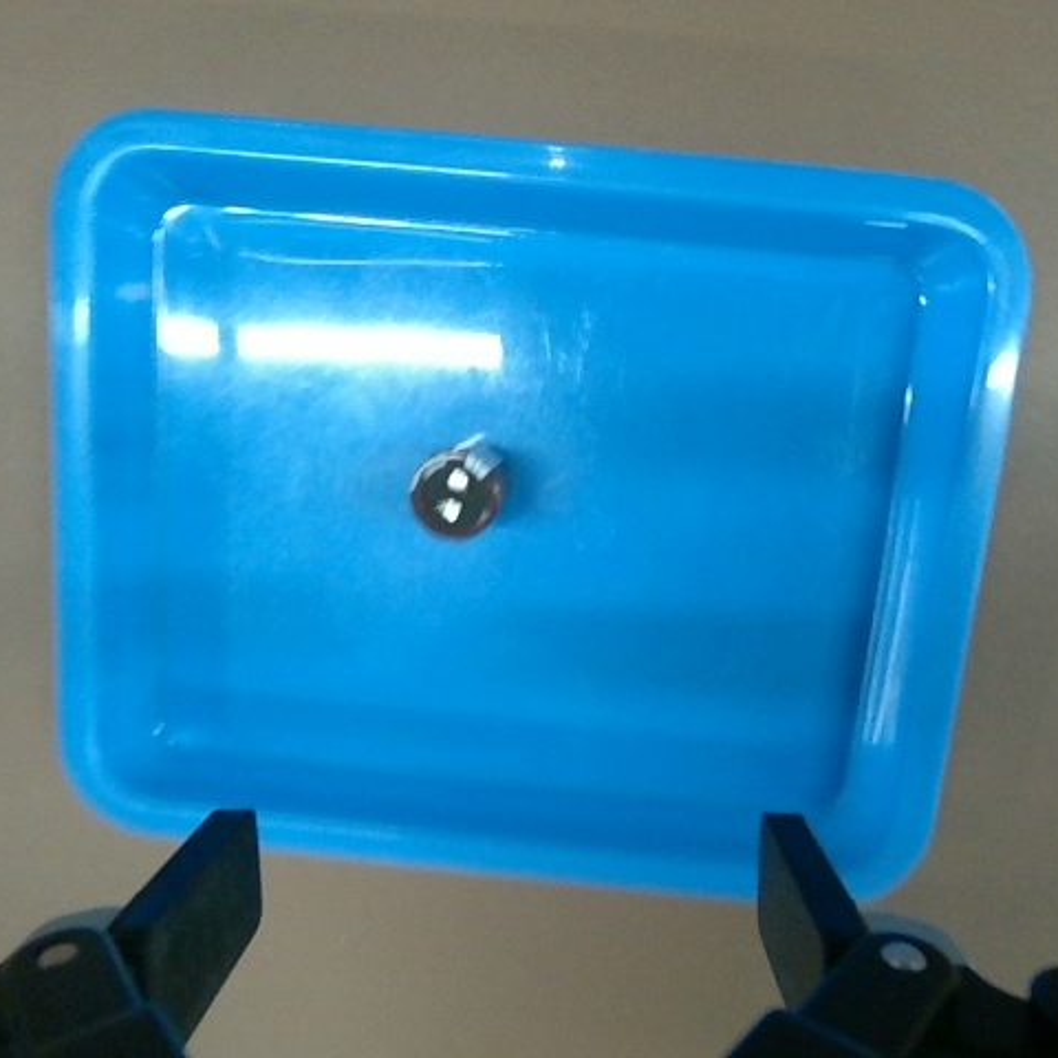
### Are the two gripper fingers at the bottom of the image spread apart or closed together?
Spread apart

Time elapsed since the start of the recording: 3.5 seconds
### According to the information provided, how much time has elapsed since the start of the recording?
3.5 seconds

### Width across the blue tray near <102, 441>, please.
0.333 m

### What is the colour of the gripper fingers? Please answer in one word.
Black

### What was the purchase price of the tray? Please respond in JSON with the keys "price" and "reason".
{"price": null, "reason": "The purchase price cannot be determined from the photo."}

